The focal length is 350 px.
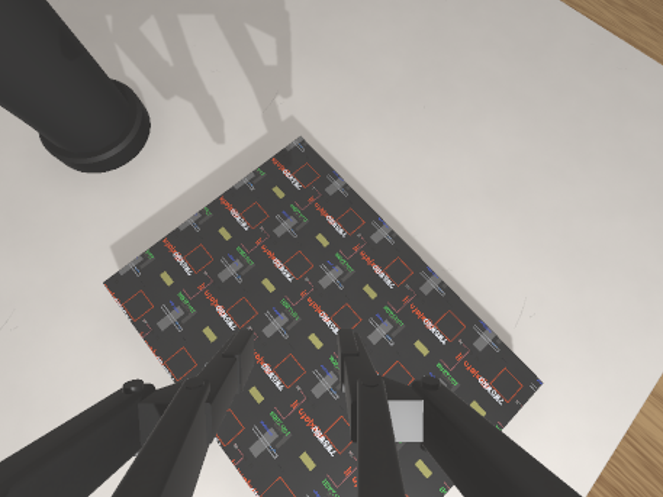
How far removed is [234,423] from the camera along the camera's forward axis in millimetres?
226

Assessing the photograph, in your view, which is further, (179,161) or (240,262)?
(179,161)

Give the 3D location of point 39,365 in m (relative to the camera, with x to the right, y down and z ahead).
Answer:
(-0.225, 0.090, 0.263)

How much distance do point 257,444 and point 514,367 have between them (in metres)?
0.180

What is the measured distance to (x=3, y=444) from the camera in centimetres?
24.8

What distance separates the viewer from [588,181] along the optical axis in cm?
32.5

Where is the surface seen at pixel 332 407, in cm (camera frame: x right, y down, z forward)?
(0.0, 10.6, 23.1)

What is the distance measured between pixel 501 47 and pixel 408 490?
1.350 feet

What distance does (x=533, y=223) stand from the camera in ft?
1.022

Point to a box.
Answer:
(295, 299)

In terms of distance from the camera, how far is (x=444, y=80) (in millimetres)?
351

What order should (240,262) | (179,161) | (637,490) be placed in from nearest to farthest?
(240,262), (179,161), (637,490)

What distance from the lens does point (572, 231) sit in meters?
0.311

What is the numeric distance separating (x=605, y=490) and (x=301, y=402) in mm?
1089

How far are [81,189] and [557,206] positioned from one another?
42.6 centimetres

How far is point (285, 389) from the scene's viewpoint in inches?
9.18

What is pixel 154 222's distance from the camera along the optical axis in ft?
0.978
